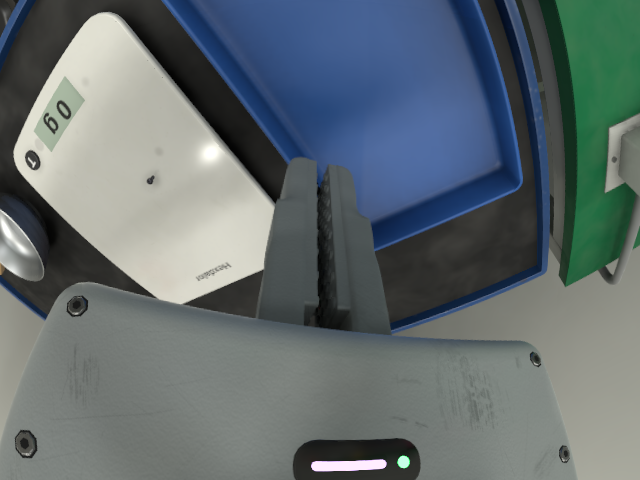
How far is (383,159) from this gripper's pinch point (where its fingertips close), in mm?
69

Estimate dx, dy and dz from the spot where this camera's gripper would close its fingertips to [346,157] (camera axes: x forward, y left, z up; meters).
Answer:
(0.050, -0.019, 0.017)

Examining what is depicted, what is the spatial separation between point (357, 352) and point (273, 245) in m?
0.04

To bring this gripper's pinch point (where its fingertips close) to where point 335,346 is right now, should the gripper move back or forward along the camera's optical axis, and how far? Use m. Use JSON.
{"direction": "back", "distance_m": 0.093}

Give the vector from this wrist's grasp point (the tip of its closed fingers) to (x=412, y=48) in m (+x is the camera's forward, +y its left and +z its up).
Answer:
(0.001, -0.054, 0.071)

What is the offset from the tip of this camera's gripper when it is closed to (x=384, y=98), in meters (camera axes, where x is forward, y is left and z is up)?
(0.023, -0.040, 0.047)

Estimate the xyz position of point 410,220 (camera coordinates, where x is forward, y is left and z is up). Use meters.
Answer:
(0.209, -0.064, 0.014)

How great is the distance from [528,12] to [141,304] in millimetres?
362

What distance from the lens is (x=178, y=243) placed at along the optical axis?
0.22 metres

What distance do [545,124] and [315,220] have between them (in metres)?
1.31

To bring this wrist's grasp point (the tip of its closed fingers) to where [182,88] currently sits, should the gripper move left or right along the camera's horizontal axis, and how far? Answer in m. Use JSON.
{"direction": "left", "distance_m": 0.082}

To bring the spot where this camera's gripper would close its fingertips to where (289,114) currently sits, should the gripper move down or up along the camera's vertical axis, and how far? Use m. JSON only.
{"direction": "up", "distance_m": 0.039}

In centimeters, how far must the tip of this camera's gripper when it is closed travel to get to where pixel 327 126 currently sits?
4.9

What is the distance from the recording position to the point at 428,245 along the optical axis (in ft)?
0.82

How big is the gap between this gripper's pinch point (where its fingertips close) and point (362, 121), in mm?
56

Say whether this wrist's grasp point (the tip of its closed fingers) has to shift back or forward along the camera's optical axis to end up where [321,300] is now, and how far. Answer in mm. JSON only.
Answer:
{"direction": "back", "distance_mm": 54}

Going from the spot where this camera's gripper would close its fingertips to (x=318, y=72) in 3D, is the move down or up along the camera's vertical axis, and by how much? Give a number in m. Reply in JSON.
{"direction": "up", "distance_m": 0.058}

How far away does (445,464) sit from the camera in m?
0.04

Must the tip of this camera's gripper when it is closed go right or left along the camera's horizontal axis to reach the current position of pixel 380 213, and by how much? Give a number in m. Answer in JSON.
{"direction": "right", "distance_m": 0.047}

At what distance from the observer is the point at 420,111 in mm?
169
